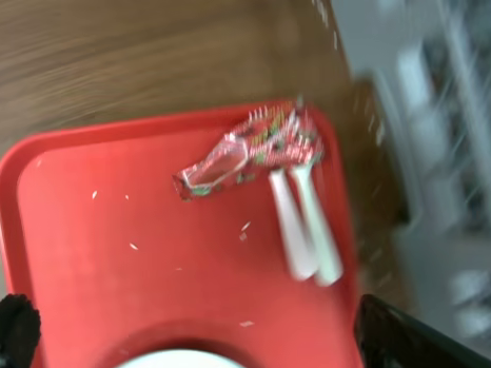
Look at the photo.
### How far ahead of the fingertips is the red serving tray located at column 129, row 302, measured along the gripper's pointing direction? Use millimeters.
The red serving tray located at column 129, row 302: 155mm.

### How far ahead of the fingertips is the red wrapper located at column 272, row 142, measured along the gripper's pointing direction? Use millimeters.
The red wrapper located at column 272, row 142: 219mm.

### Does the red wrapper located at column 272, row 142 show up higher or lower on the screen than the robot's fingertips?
The red wrapper located at column 272, row 142 is higher in the picture.

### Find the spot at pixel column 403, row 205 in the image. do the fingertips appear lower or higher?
In the image, the fingertips appear lower than the spot at pixel column 403, row 205.

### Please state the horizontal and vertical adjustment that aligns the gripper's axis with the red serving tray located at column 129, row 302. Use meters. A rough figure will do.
You'd move 0.06m left and 0.15m down.

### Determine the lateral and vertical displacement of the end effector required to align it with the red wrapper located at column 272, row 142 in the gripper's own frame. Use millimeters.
It's 67mm right and 23mm down in the gripper's frame.

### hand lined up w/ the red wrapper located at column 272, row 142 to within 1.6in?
nope

